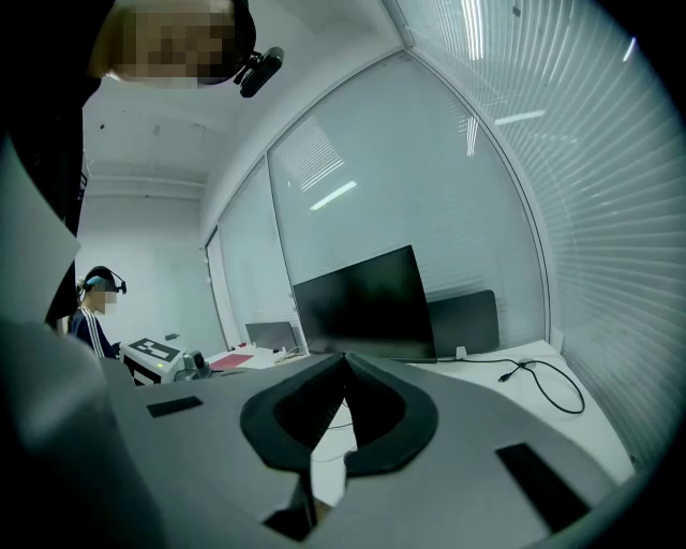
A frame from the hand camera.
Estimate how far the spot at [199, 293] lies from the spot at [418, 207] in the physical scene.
roughly 3.21 m
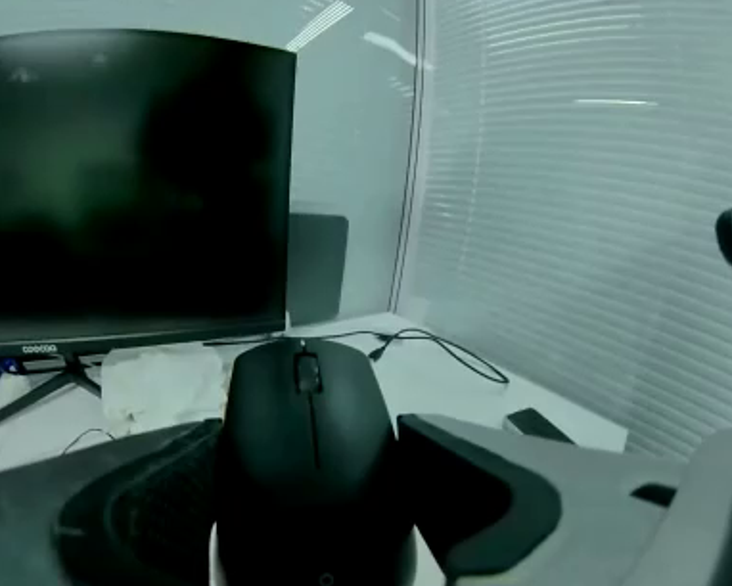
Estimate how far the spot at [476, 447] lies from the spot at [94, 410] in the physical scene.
roughly 0.44 m
